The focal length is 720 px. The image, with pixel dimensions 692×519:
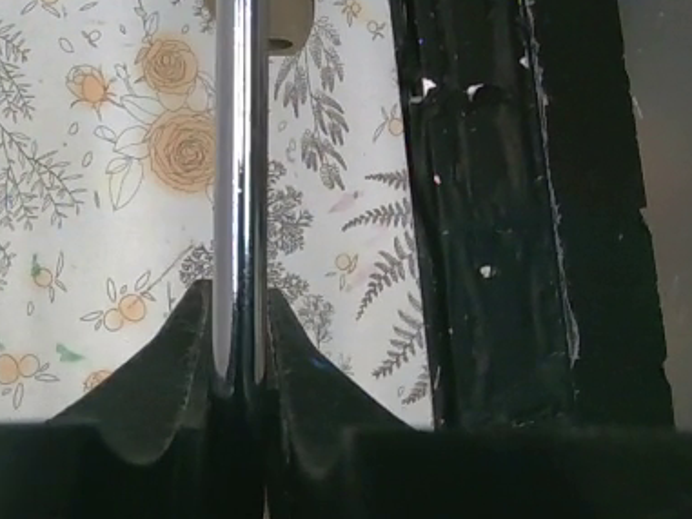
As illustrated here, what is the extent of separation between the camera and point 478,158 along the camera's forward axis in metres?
0.375

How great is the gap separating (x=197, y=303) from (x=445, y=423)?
0.844 feet

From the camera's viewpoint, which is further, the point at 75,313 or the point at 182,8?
the point at 182,8

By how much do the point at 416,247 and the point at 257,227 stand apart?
0.869 ft

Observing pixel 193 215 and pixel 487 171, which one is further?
pixel 487 171

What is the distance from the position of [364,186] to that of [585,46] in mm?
149

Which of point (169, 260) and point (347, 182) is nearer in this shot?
point (169, 260)

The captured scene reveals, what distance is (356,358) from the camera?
1.140 feet

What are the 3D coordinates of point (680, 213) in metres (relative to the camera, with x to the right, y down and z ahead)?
(0.178, -0.026, 0.409)

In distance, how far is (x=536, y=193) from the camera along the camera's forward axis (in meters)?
0.383

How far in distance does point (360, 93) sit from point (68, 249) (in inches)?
6.31

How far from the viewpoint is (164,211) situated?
322mm

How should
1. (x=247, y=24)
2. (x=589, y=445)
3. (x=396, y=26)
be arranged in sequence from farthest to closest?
(x=396, y=26) > (x=247, y=24) > (x=589, y=445)

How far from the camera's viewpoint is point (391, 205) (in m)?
0.357

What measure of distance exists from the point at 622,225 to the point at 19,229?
0.998 ft

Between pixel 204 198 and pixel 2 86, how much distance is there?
105 mm

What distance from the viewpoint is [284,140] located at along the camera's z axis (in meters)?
0.341

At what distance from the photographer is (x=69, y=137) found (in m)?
0.310

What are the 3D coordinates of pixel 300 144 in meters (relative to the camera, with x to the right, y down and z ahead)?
(-0.022, -0.056, 0.343)

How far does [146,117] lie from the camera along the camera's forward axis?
0.321 meters

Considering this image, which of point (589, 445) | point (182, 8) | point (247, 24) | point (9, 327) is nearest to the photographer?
point (589, 445)

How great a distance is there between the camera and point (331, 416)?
8.3 cm

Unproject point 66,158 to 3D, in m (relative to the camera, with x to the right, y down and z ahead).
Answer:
(-0.127, -0.046, 0.309)
